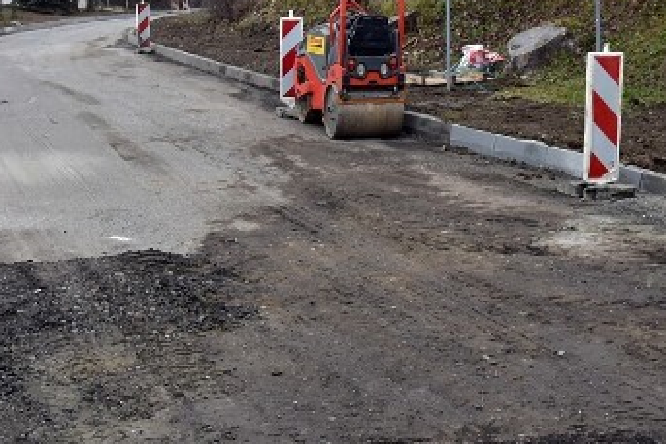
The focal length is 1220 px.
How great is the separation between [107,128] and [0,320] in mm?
8582

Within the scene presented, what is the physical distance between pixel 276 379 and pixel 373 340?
729mm

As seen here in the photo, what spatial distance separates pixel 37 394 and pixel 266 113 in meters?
11.6

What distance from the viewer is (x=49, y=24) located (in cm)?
4966

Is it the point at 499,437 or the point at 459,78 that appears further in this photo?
the point at 459,78

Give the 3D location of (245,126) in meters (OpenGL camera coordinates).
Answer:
(-1.12, 1.23, -15.74)

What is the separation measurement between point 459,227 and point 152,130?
7.04 meters

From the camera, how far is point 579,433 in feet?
17.0

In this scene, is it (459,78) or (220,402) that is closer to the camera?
(220,402)

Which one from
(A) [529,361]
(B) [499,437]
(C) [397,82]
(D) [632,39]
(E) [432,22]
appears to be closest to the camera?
(B) [499,437]

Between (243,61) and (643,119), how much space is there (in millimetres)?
11997

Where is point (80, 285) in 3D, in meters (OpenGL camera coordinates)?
(-1.61, -0.40, -7.88)

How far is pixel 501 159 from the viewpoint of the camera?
41.1 feet

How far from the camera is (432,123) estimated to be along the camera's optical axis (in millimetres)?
14465

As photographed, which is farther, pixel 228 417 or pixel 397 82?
pixel 397 82

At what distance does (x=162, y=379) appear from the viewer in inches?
241

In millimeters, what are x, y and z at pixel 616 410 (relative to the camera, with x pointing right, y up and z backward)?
(1251, -827, -5400)

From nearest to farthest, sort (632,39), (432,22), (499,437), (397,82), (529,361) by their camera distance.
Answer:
(499,437), (529,361), (397,82), (632,39), (432,22)

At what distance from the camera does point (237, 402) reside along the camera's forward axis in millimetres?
5772

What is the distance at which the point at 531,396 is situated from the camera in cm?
561

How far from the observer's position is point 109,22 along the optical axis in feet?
157

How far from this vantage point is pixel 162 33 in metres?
35.0

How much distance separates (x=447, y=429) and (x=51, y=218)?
5575 mm
